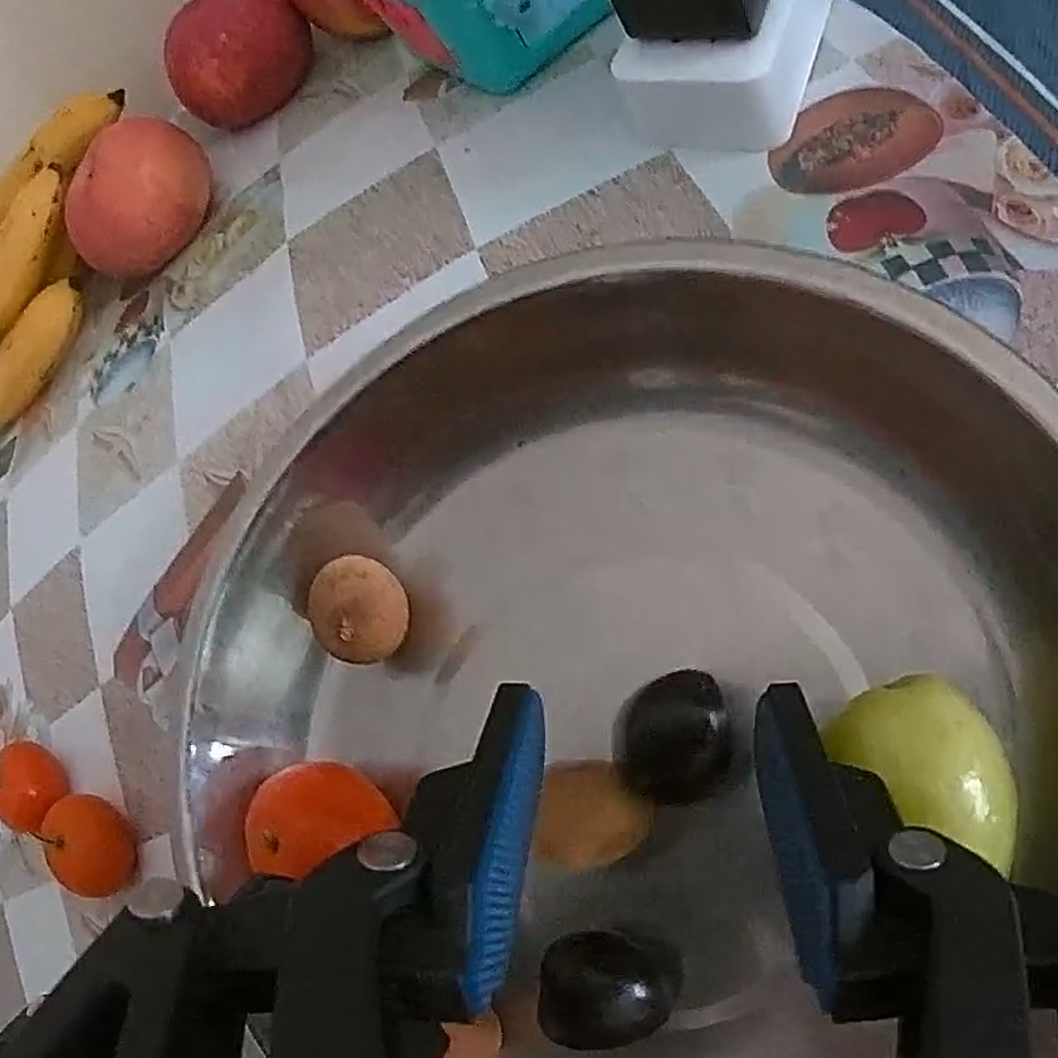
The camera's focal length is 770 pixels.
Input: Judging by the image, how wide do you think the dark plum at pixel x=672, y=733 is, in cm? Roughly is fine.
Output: About 2 cm
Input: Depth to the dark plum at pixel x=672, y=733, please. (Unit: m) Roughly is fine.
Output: About 0.13 m
